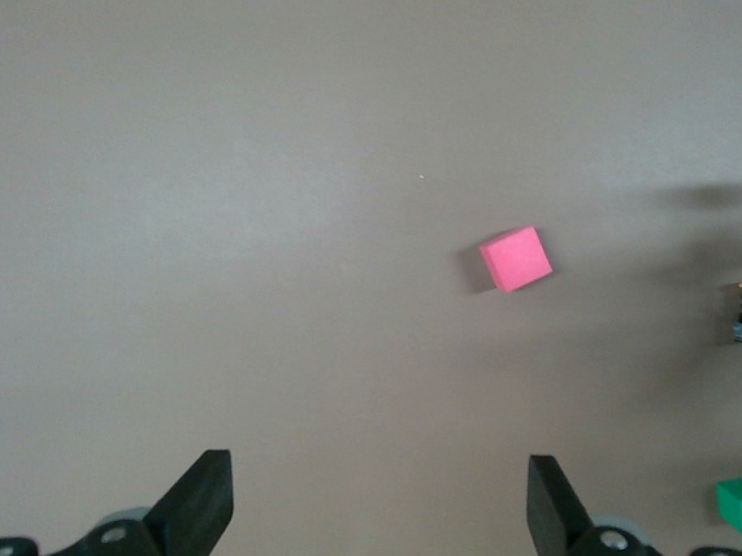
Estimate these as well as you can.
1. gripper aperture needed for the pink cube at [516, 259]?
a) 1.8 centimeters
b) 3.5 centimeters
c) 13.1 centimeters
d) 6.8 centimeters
d
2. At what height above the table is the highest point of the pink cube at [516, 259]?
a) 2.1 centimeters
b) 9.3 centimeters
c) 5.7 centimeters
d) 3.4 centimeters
c
